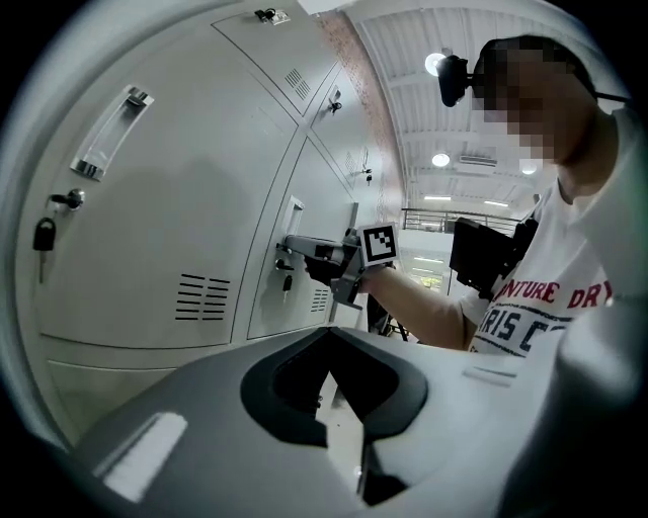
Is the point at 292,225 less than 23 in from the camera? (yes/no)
yes
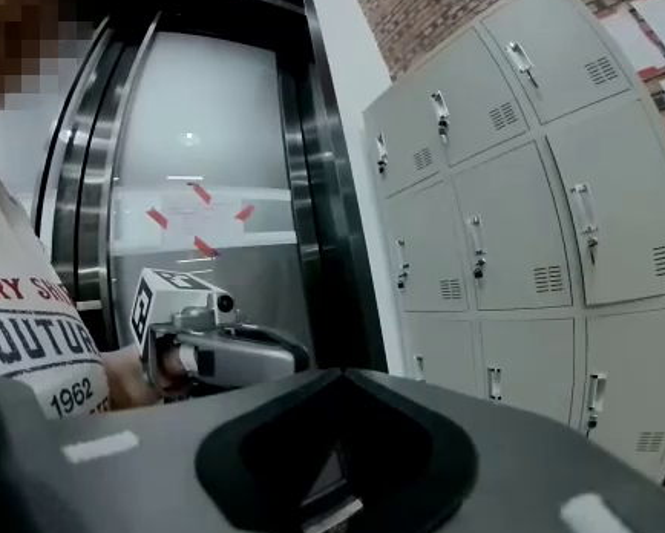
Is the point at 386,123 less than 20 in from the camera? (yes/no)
no
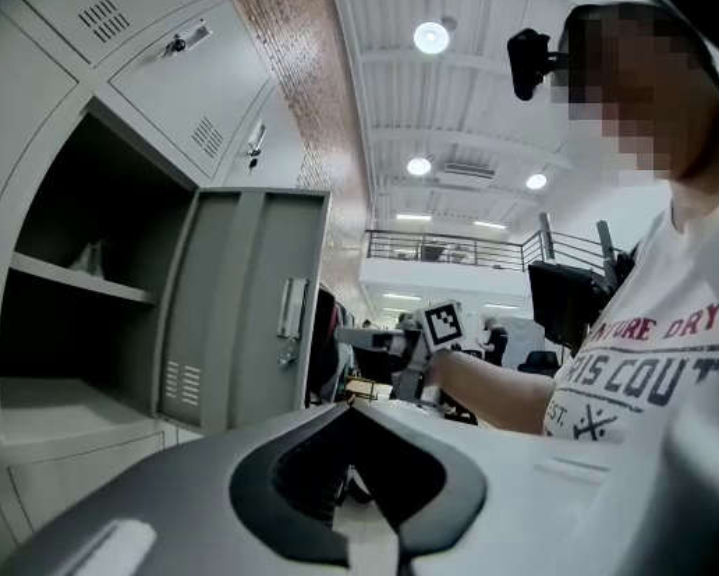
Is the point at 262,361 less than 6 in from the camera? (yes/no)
no
